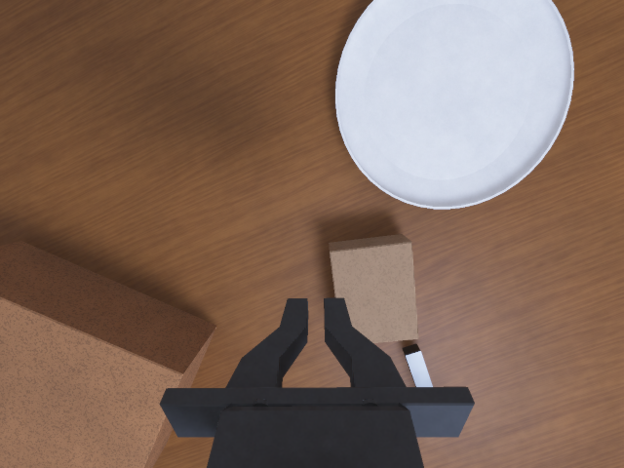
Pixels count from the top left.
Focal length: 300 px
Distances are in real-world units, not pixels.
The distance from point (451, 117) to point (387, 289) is 13.1 centimeters.
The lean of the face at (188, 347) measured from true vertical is 0 degrees.
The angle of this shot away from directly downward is 11 degrees.
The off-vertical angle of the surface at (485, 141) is 90 degrees.
